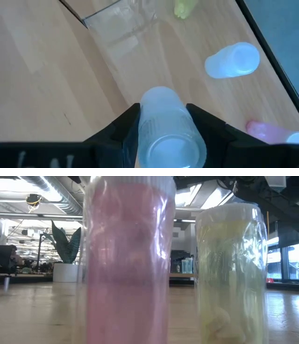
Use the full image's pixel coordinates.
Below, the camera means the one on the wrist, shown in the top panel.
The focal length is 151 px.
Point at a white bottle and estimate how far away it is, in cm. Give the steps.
Location: (232, 60)
Opposite edges: (227, 45), (236, 76)
Size in the image = √((236 - 227)² + (76 - 45)²) = 32 px
Physical size ≈ 3.2 cm
Depth = focal length · physical size / size in the image = 151 · 3.2 / 32 = 15.1 cm
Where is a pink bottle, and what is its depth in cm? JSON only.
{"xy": [266, 131], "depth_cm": 16.4}
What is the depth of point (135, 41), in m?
0.202
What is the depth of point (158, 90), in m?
0.107
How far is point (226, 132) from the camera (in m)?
0.062
